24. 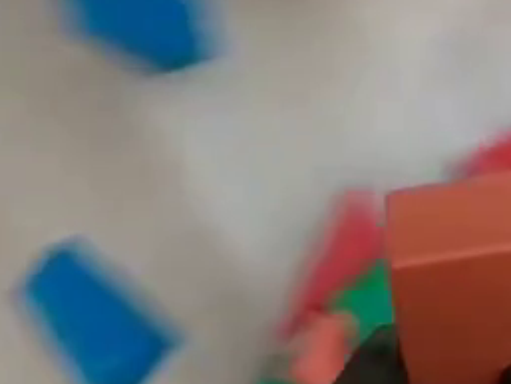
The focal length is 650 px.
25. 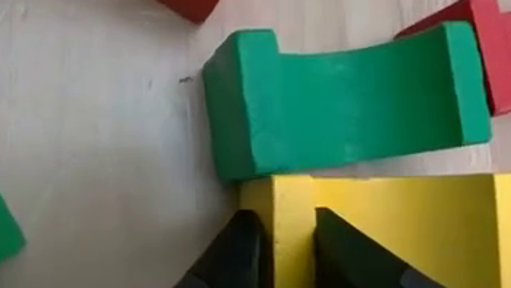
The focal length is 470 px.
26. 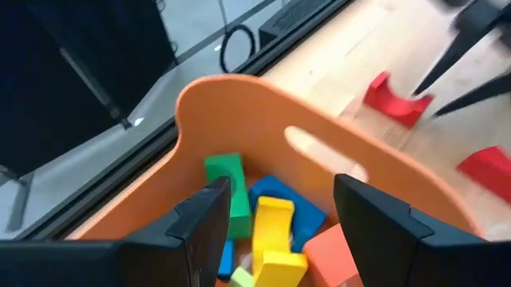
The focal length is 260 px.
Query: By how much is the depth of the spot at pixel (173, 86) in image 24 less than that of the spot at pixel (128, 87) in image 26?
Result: 41.4 inches
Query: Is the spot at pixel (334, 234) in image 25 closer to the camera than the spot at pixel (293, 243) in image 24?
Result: yes
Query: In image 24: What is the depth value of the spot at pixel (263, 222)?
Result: about 10.2 inches
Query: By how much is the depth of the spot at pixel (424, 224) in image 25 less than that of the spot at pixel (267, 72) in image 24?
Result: 6.0 inches
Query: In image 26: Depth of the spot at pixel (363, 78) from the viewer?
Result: about 12.8 inches
